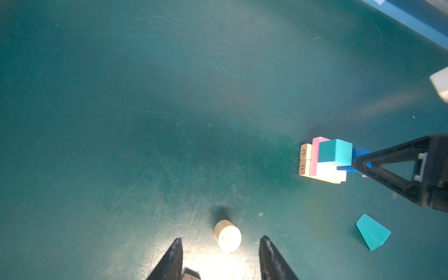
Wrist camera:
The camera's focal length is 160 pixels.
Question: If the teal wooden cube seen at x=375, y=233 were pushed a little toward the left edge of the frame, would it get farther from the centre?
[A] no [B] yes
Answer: A

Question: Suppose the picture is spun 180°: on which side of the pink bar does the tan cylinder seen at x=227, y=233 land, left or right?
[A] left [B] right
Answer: B

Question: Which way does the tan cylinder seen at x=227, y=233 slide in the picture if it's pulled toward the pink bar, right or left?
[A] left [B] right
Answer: B

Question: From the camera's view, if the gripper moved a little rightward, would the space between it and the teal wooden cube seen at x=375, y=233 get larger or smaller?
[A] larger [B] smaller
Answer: B

